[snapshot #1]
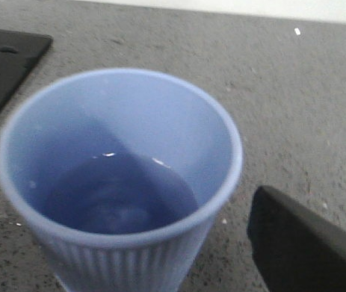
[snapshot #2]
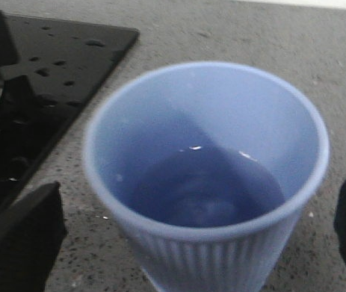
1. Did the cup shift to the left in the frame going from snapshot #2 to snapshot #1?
Yes
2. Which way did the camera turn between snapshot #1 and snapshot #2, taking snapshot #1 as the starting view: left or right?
Left
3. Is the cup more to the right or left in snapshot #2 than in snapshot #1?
Right
